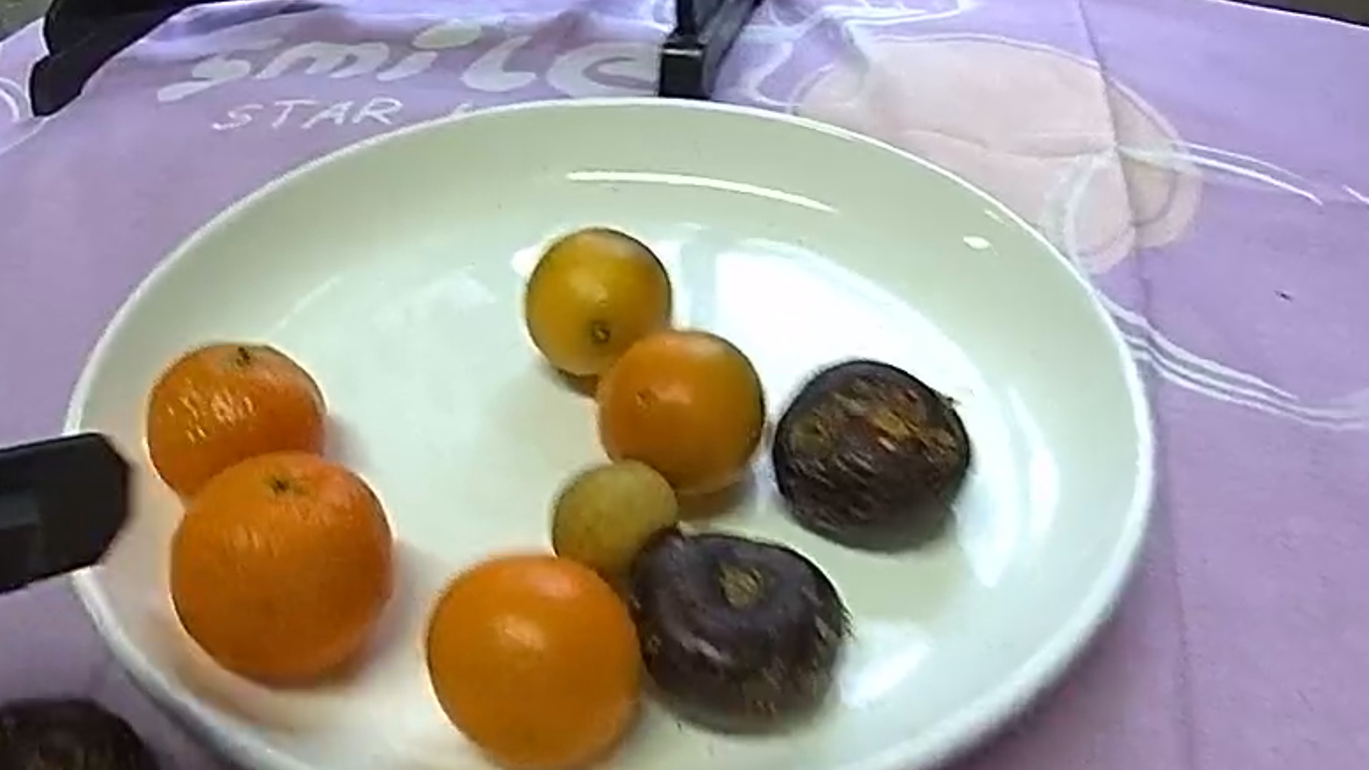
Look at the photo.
**teleop here, will the small orange at (281, 557) fit between the pads at 8 cm open? Yes or no?**
yes

**Can you tell me which is farther away, the small orange at (281, 557) or the white oval plate?**
white oval plate

